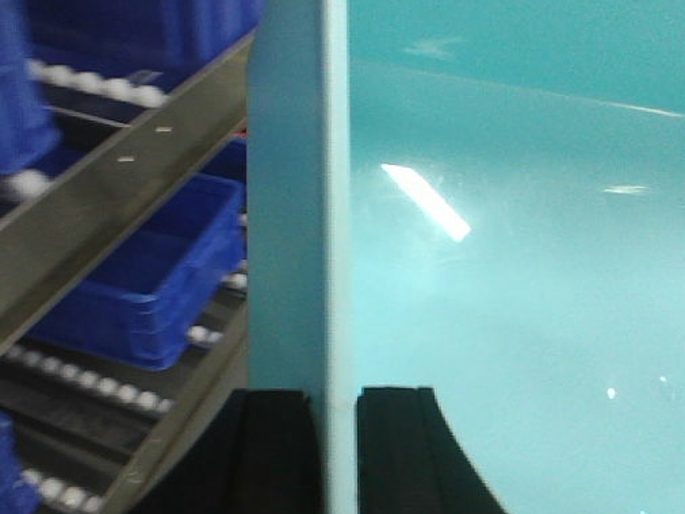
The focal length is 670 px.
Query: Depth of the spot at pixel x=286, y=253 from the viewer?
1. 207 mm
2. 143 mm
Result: 2
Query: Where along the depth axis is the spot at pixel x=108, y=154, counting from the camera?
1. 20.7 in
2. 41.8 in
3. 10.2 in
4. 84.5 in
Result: 1
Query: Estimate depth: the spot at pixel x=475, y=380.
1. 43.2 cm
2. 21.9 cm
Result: 2
